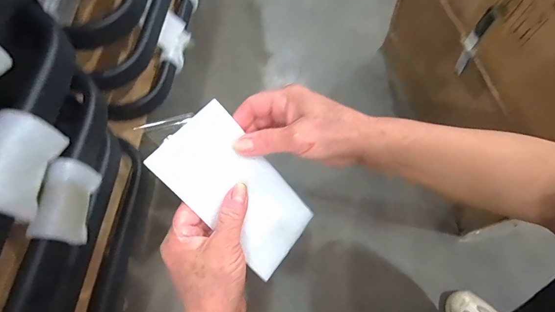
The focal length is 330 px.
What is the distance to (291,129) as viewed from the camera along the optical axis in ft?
0.852

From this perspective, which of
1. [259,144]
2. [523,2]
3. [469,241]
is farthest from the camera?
[469,241]

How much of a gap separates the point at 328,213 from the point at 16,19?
0.554m

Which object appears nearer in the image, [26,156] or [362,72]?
[26,156]

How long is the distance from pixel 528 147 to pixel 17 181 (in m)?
0.421

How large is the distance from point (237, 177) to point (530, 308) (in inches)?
16.91

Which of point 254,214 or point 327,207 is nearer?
point 254,214

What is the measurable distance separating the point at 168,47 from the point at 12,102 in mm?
343

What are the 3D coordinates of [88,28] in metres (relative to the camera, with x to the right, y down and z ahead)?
(-0.259, -0.175, 0.451)

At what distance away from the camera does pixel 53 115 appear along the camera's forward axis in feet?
1.044

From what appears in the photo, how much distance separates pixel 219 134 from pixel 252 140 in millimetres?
29

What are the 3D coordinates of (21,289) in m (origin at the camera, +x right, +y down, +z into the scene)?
(-0.231, 0.120, 0.298)

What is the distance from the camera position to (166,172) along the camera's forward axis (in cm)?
25.4

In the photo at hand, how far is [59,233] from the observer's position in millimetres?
327

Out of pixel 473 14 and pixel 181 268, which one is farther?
pixel 473 14

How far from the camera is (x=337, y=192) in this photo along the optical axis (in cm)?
66.3

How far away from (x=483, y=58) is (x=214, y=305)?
0.506 metres

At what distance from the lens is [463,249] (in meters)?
0.626

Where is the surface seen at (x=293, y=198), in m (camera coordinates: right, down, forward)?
(0.015, 0.040, 0.306)

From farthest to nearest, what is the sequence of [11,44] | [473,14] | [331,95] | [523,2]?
[331,95], [473,14], [523,2], [11,44]

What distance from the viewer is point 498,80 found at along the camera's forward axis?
1.549 feet

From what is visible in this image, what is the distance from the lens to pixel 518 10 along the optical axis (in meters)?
0.429

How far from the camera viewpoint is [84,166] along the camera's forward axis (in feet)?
1.179
